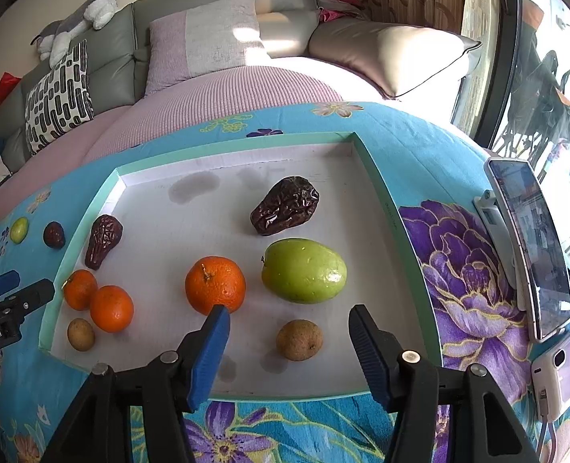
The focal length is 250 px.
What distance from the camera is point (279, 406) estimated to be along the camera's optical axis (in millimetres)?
116

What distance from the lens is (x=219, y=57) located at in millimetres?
585

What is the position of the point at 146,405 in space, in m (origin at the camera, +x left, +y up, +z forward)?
(0.040, -0.048, 0.048)

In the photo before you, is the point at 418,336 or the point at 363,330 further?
the point at 418,336

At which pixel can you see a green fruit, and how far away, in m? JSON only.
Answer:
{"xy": [303, 270], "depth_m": 0.132}

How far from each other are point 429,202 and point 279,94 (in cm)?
36.2

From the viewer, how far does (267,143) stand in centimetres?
24.6

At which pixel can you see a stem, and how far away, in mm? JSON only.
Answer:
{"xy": [208, 277], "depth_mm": 138}

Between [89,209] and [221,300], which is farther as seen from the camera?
[89,209]

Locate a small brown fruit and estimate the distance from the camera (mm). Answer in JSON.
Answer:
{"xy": [300, 339], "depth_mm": 123}

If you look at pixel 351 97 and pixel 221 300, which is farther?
pixel 351 97

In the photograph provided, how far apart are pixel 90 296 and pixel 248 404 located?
155 mm

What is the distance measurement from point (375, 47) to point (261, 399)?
2.148 ft

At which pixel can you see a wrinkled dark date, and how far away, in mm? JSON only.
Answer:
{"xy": [285, 211], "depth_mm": 181}

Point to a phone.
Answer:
(533,247)

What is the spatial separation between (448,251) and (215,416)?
20.5 cm

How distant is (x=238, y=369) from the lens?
131 mm

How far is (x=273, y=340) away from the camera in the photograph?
141 millimetres

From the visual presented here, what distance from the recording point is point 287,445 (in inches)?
3.85

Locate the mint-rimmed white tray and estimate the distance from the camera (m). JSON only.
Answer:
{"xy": [232, 144], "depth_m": 0.246}

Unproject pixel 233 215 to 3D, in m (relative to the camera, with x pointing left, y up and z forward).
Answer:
(0.045, 0.014, 0.213)

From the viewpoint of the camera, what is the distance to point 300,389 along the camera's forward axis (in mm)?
121

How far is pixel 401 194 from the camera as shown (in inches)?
8.23
